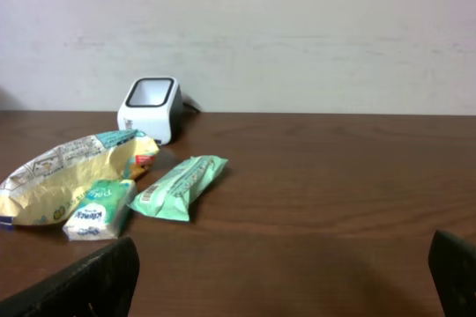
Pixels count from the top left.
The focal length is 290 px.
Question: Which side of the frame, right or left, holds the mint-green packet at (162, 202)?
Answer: left

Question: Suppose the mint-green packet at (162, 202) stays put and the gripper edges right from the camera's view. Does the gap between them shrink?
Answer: no

